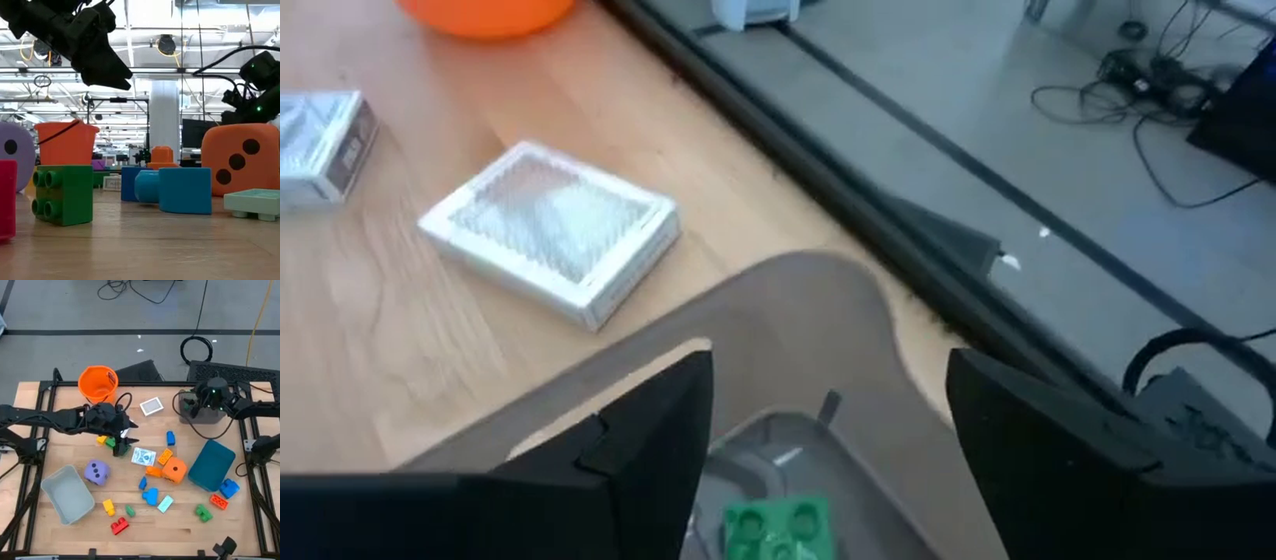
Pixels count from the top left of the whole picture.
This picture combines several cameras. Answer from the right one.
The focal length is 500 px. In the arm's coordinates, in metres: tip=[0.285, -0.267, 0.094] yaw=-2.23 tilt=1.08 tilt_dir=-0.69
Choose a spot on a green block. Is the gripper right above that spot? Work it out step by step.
Green block: pixel (776, 528)
Spot straight below the gripper: (795, 499)
Offset right in the picture ≈ -0.008 m
Offset up in the picture ≈ -0.015 m
Picture right, in the arm's axes = (cos(yaw), sin(yaw)) = (cos(-2.23), sin(-2.23)) = (-0.612, -0.790)
Picture up, in the arm's axes = (-sin(yaw), cos(yaw)) = (0.790, -0.612)
Move = offset right × picture right + offset up × picture up = -0.008 × (-0.612, -0.790) + (-0.015) × (0.790, -0.612) = (-0.007, 0.015) m
Target = tip + move = (0.285, -0.267) + (-0.007, 0.015) = (0.278, -0.252) m
Distance to move = √((-0.007)² + 0.015²) = 0.017 m
Lined up (within 0.02 m)? 0.017 < 0.02, so yes
